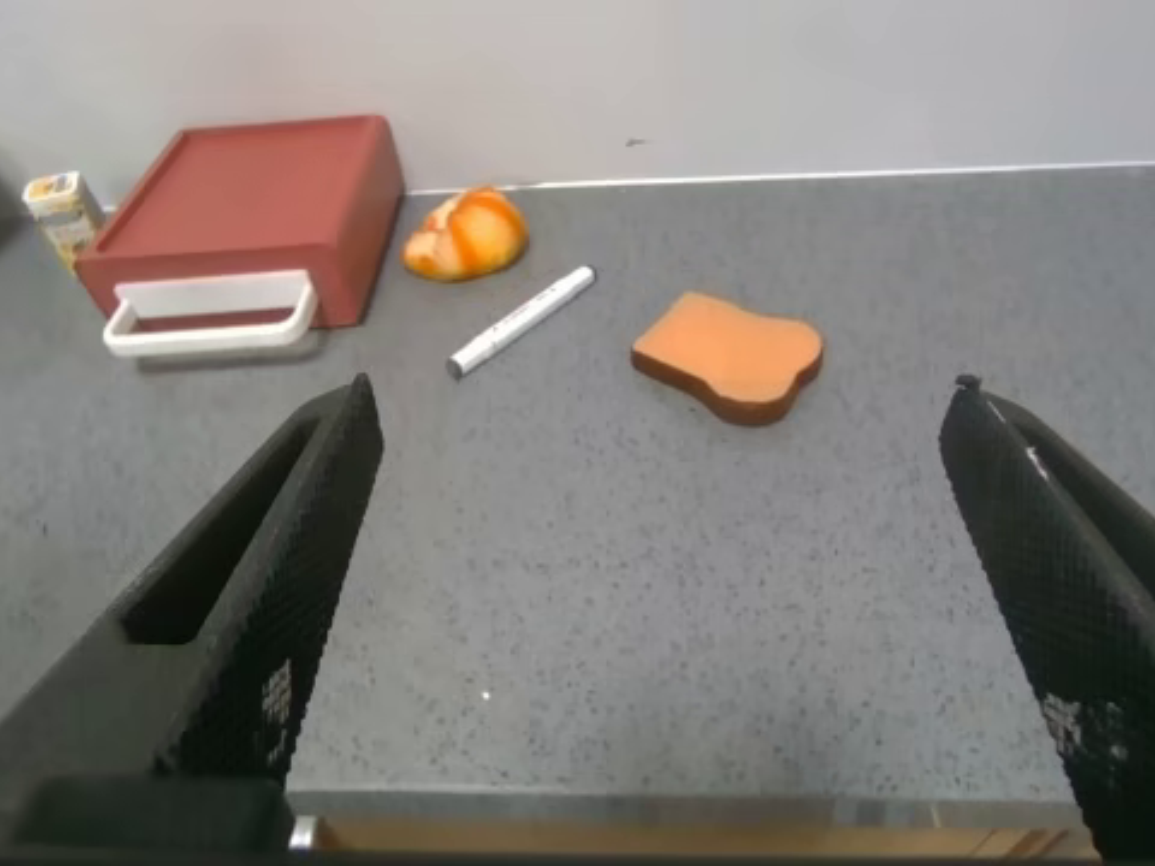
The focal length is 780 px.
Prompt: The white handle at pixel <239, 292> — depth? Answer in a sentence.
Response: From the viewpoint of this photo, the white handle at pixel <239, 292> is 0.585 m away.

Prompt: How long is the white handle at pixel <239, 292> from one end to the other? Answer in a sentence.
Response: The longest visible dimension of the white handle at pixel <239, 292> is 0.157 m.

